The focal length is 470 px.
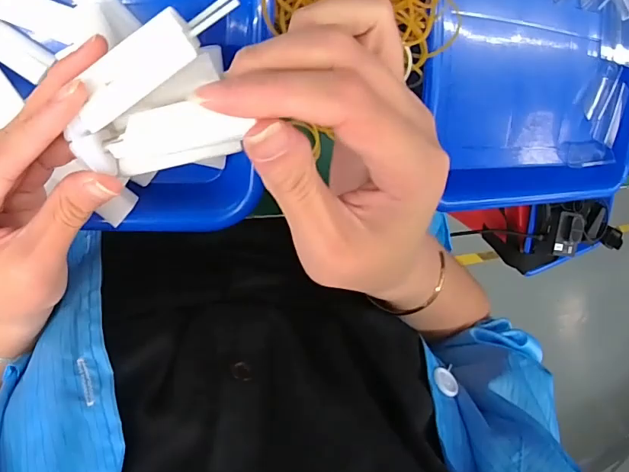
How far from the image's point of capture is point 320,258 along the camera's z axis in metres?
0.16

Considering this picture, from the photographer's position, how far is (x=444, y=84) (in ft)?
0.98

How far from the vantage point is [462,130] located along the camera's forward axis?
1.049 ft

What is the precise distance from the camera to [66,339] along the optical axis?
19.4 centimetres

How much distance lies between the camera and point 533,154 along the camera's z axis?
0.34 meters
